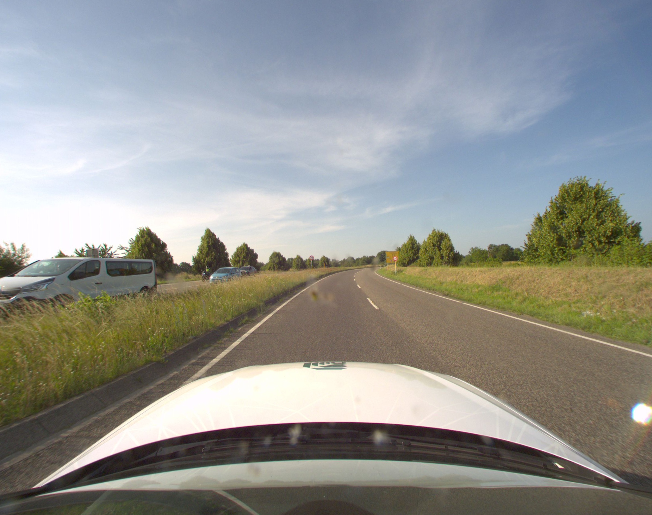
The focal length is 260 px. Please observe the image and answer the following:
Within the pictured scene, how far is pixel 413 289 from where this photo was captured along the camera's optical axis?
683 inches

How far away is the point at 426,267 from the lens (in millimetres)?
29878

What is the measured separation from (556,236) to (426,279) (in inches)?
337

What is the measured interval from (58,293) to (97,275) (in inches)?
46.0

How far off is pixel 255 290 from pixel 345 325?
5860 mm

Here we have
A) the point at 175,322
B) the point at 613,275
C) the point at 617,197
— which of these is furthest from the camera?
the point at 617,197

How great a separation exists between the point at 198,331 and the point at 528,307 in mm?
9990

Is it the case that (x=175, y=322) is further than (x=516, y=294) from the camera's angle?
No

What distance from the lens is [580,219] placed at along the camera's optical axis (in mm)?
15645

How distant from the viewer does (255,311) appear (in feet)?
28.2

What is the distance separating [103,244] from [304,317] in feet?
174

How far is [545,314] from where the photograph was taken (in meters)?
7.70

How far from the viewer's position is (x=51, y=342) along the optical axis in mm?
3886

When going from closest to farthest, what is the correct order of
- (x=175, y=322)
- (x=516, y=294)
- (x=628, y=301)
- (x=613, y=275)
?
(x=175, y=322)
(x=628, y=301)
(x=613, y=275)
(x=516, y=294)

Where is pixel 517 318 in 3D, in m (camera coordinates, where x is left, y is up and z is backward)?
(-5.41, -1.73, -7.58)

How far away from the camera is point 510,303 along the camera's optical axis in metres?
9.49

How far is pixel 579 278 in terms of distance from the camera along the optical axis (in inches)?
370

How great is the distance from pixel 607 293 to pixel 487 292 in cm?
444

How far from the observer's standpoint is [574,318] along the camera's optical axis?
22.6 ft

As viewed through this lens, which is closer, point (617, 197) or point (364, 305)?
point (364, 305)

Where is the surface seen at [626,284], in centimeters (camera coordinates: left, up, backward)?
(-857, -76, -770)

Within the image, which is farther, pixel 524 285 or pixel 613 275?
pixel 524 285

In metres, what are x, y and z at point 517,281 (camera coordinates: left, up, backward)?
(-8.49, -1.07, -11.90)
